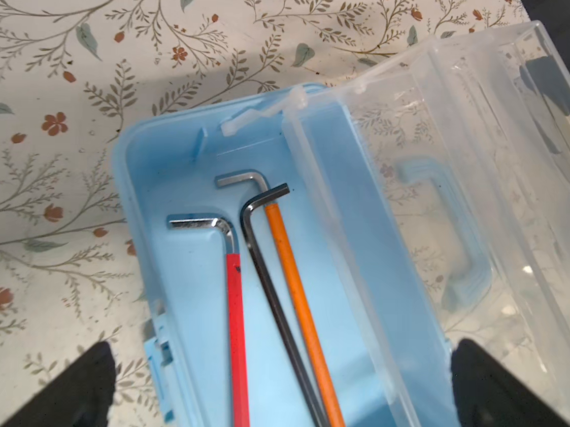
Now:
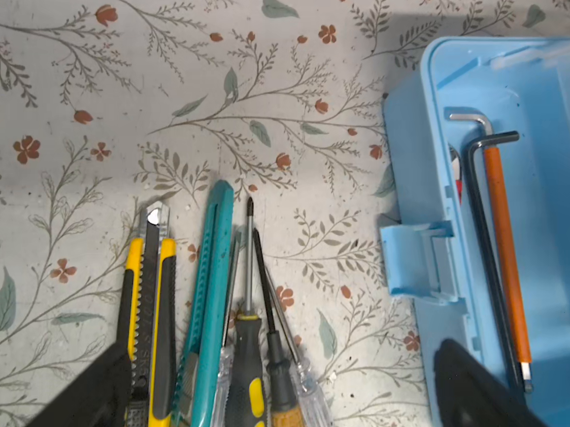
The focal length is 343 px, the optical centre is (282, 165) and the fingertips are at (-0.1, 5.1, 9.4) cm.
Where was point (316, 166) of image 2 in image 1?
[52, 289]
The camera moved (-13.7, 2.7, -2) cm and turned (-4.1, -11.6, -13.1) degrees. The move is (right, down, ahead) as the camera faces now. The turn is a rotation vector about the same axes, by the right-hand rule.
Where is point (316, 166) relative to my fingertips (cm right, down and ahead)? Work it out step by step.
In image 1: (52, 289)
Lens distortion: small
With the camera's turn undone = (52, 289) rotated by (4.1, 11.6, 13.1) degrees = (128, 210)
Shift in x = 128 - 316 = -188 px
Pixels from centre = 128 - 282 = -154 px
Depth = (focal length * move right - pixels from centre * move ahead) / shift = (343 * (-13.7) - (-154) * (-2)) / (-188) = (-4699.1 - 308) / (-188) = -5007.1 / (-188) = 26.6 cm
Right of the camera = (x - centre x) * depth / focal length = (316 - 282) * 26.6 / 343 = 2.6 cm
Down from the camera = (y - centre y) * depth / focal length = (166 - 165) * 26.6 / 343 = 0.1 cm
Offset = (right, down, depth) - fingertips = (2.6, 0.1, 26.6) - (-0.1, 5.1, 9.4) = (2.7, -5.0, 17.2) cm
Would closing now pinch that exact spot? no
